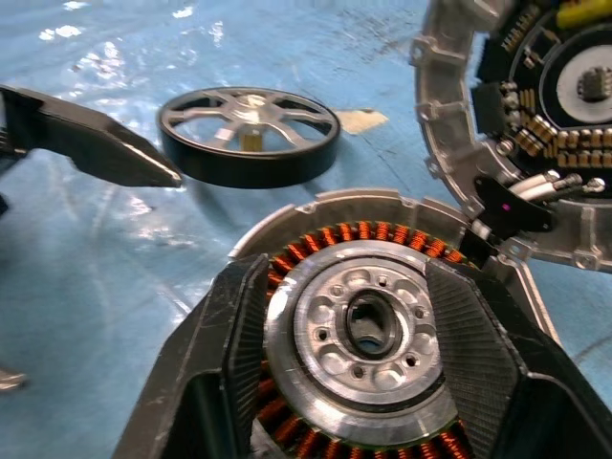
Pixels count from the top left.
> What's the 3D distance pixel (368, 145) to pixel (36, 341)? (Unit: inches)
7
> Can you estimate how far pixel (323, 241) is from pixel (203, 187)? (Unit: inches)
3
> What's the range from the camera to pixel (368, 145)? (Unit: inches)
8
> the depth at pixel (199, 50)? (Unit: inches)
11
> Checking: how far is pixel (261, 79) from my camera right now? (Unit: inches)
10
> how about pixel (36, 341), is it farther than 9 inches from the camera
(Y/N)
N
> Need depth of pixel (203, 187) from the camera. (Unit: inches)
7
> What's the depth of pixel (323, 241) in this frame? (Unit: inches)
5
